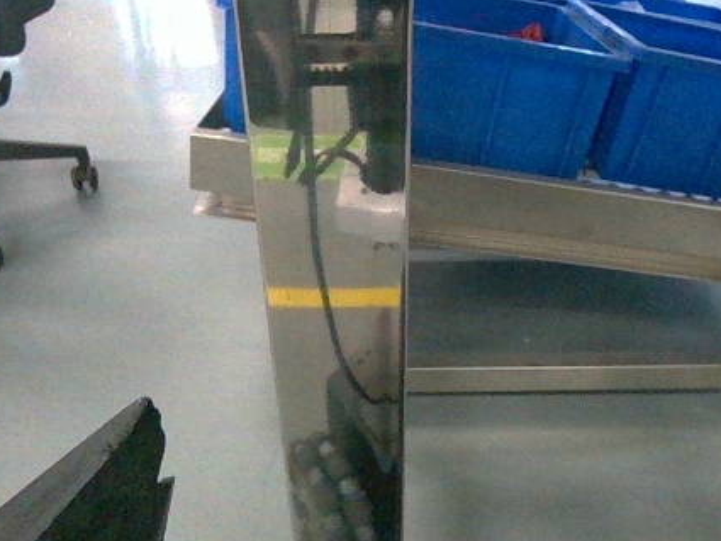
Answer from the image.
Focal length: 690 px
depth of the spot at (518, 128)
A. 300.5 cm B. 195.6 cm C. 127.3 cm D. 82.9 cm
D
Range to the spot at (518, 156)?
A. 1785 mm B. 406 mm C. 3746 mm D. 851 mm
D
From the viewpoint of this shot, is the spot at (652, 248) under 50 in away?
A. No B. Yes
B
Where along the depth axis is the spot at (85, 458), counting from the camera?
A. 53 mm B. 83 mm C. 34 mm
B
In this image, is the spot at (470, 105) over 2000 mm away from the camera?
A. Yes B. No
B
